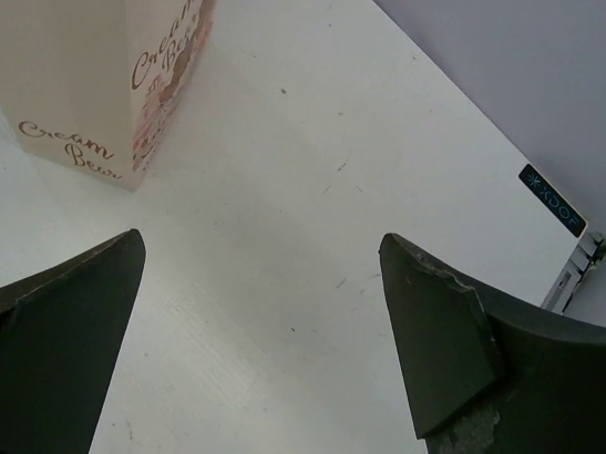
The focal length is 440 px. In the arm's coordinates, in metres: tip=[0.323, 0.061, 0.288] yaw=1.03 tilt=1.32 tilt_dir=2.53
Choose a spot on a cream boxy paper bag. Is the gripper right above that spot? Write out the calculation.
Cream boxy paper bag: at (83, 19)
Spot straight below the gripper: (184, 330)
Gap right in the image ≈ -0.086 m
Gap up in the image ≈ 0.127 m
Image right, in the arm's axes = (cos(yaw), sin(yaw)) = (cos(1.03), sin(1.03)) = (0.515, 0.857)
Image up, in the arm's axes = (-sin(yaw), cos(yaw)) = (-0.857, 0.515)
Move = gap right · image right + gap up · image up = -0.086 · (0.515, 0.857) + 0.127 · (-0.857, 0.515) = (-0.153, -0.008) m
Target = tip + move = (0.323, 0.061) + (-0.153, -0.008) = (0.170, 0.053) m
Distance to move = √((-0.153)² + (-0.008)²) = 0.153 m
Lined up (within 0.02 m)? 0.153 ≥ 0.02, so no
